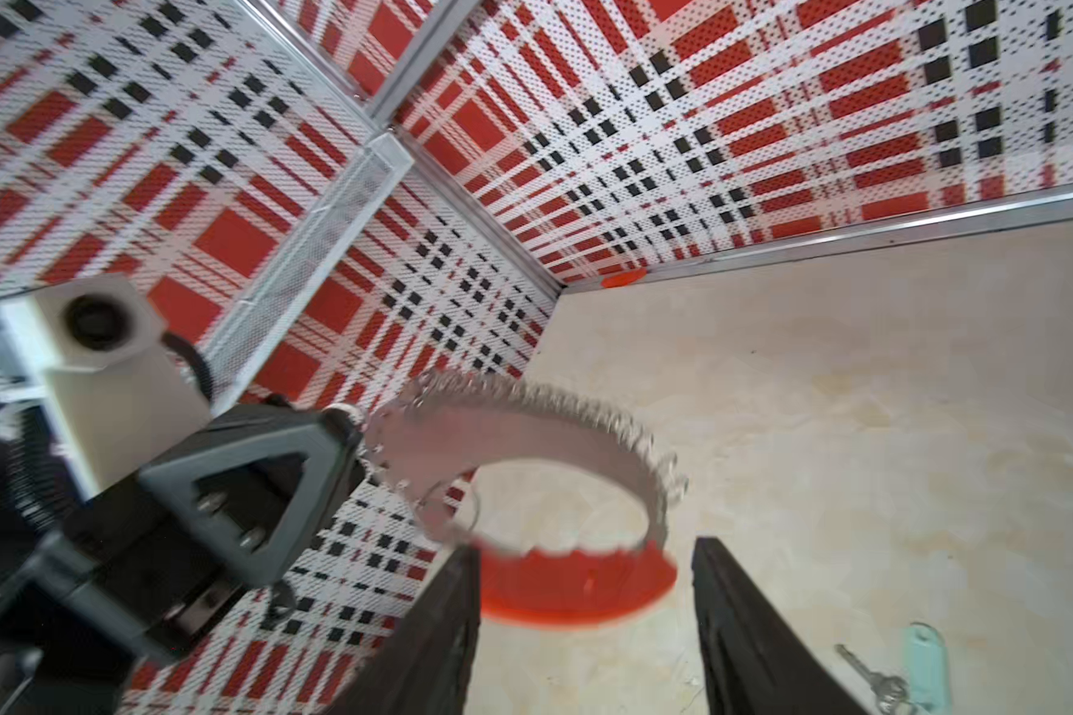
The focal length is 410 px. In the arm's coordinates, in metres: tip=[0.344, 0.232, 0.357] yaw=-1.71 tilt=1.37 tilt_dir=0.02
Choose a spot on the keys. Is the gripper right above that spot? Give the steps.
Keys: pixel (886, 686)
Where the gripper would land: below the image
Error right in the image ≈ 0.006 m
Error up in the image ≈ 0.027 m
Image right, in the arm's axes = (cos(yaw), sin(yaw)) = (cos(-1.71), sin(-1.71)) = (-0.139, -0.990)
Image up, in the arm's axes = (-sin(yaw), cos(yaw)) = (0.990, -0.139)
Move = error right × image right + error up × image up = 0.006 × (-0.139, -0.990) + 0.027 × (0.990, -0.139) = (0.026, -0.010) m
Goal = tip + move = (0.344, 0.232) + (0.026, -0.010) = (0.370, 0.222) m
Length of the move = √(0.026² + (-0.010)²) = 0.028 m
Lined up (within 0.02 m)? 0.028 ≥ 0.02, so no
